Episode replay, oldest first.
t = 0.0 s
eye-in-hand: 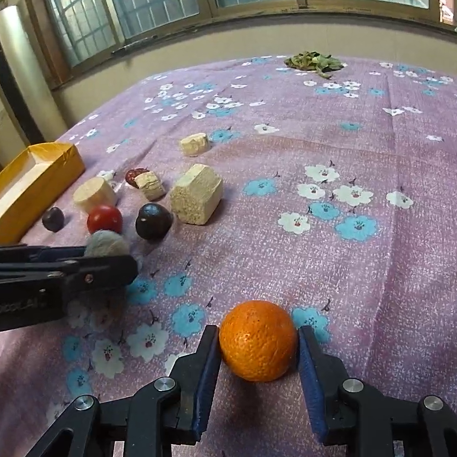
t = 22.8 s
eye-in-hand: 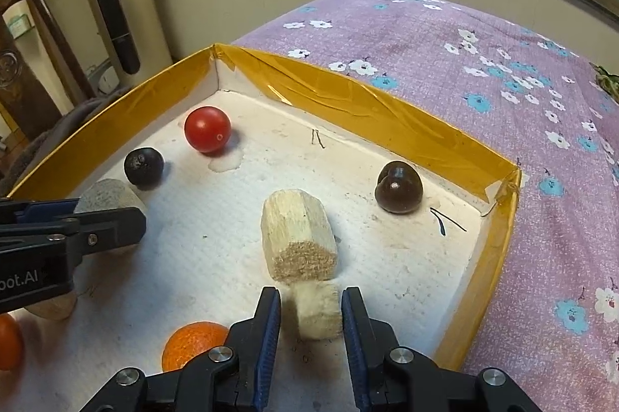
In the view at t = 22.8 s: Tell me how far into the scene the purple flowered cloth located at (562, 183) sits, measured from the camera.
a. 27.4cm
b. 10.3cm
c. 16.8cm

c

